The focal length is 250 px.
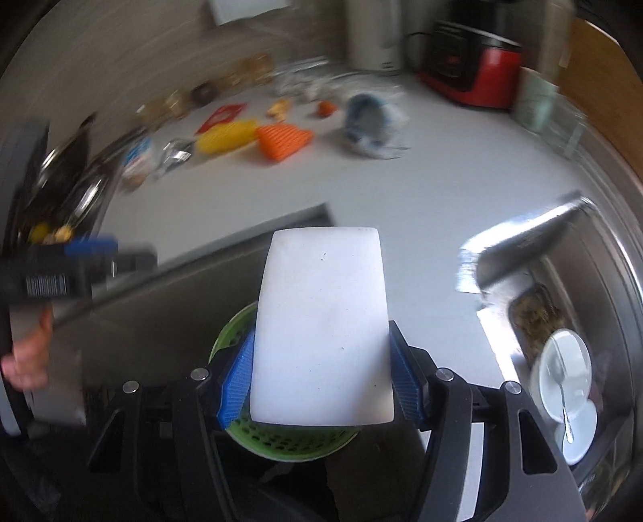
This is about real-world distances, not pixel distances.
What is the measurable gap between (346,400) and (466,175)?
31.9cm

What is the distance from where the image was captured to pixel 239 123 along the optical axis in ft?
1.155

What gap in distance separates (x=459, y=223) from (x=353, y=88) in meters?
0.329

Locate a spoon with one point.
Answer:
[563,394]

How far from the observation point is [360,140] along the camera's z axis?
0.970 feet

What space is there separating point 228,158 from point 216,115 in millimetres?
224

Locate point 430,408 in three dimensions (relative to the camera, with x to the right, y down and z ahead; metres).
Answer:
(0.035, 0.046, 0.064)

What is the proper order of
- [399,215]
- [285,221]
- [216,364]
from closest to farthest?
1. [216,364]
2. [399,215]
3. [285,221]

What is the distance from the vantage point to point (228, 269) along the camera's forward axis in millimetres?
342

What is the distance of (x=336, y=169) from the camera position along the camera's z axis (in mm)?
307

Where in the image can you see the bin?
(281, 442)

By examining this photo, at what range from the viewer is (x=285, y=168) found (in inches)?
12.68

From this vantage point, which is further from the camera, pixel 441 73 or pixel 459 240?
pixel 441 73

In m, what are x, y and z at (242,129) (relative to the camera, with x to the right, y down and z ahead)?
(-0.129, -0.222, 0.349)

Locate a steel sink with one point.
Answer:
(563, 321)

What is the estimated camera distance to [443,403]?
0.060 m

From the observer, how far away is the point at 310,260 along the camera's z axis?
0.420 ft

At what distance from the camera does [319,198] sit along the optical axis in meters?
0.284

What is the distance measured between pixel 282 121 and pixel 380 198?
264 mm
